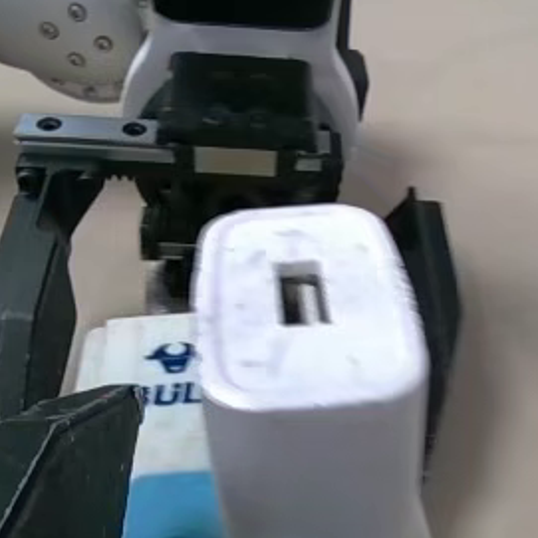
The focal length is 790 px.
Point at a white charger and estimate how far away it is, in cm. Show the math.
Position in the image: (310, 326)
Edge pixels: (210, 448), (424, 429)
Size in the image = sqrt((424 - 210)^2 + (448 - 429)^2) = 215 px
Physical size: about 2.5 cm
Distance = focal length * physical size / size in the image = 790 * 2.5 / 215 = 9.2 cm
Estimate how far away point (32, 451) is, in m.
0.074
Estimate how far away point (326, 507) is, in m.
0.093
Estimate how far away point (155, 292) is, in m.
0.232
